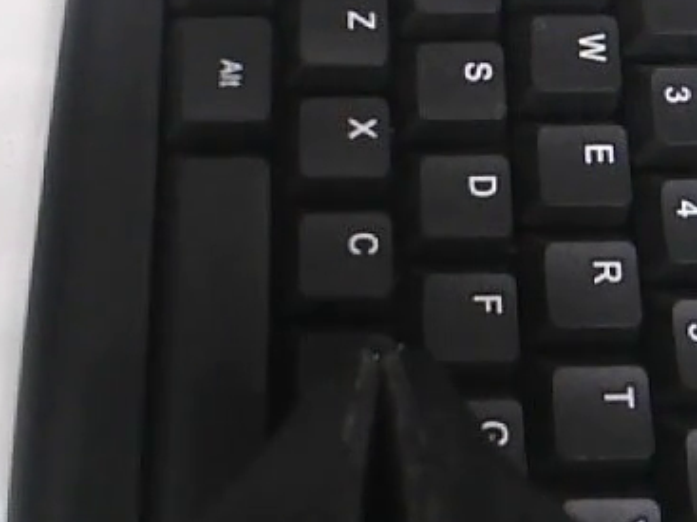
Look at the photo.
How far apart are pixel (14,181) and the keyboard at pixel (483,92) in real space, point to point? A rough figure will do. 8 cm.
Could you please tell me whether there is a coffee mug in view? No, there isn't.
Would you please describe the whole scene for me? A black keyboard with white lettering fills most of the view, turned so that its letters appear sideways. Dark gripper fingers reach in from the bottom edge, over part of the keys. A strip of pale surface shows along the left side.
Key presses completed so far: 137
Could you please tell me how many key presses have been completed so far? So far, 137 key presses have been completed.
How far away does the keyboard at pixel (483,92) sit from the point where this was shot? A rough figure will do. 15 cm.
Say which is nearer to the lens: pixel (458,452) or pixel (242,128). Pixel (458,452).
